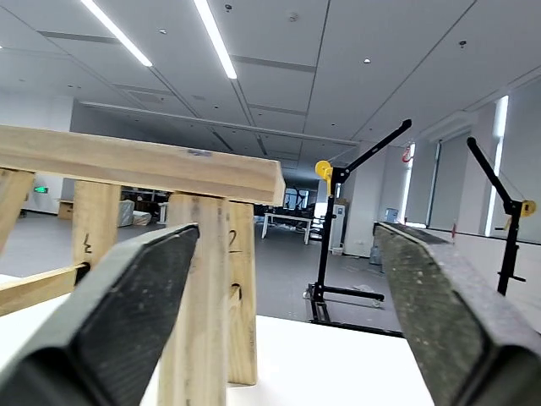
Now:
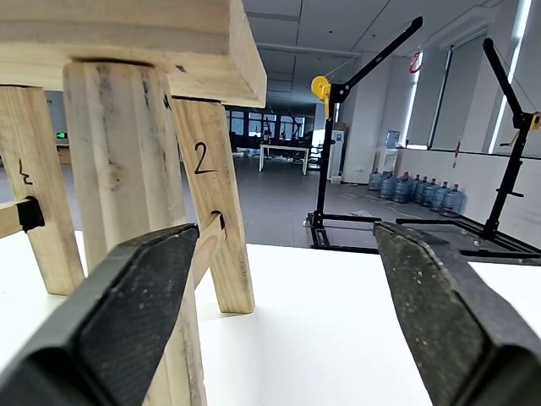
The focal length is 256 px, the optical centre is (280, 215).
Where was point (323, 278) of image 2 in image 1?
[323, 354]
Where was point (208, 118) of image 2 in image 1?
[241, 214]
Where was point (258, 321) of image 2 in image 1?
[260, 394]
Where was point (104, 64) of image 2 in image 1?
[197, 197]
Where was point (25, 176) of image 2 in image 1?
[87, 246]
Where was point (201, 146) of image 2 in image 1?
[232, 233]
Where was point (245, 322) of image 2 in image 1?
[249, 394]
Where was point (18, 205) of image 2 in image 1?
[77, 270]
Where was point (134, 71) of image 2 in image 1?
[214, 201]
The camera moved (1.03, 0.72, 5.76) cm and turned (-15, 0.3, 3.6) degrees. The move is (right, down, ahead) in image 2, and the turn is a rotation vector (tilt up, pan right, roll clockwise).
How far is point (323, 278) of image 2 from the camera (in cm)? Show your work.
Same point in image 1: (323, 354)
Lens distortion: small
Without the rotation = (323, 354) rotated by (15, -0.3, -3.6) degrees = (323, 274)
Parallax in y = 274 - 278 = -4 px, too small to triangulate
Estimated depth ≈ 36.4 cm
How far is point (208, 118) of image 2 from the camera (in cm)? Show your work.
Same point in image 1: (241, 214)
Lens distortion: small
Without the rotation = (241, 214) rotated by (15, -0.3, -3.6) degrees = (236, 148)
Parallax in y = 148 - 118 = 30 px
Pixels from centre = 148 - 215 = -67 px
Depth = (focal length * move down - pixels from centre * move ahead) / parallax = (256 * 0.72 - (-67) * 5.76) / 30 = (184.32 - (-385.92)) / 30 = 570.24 / 30 = 19.0 cm
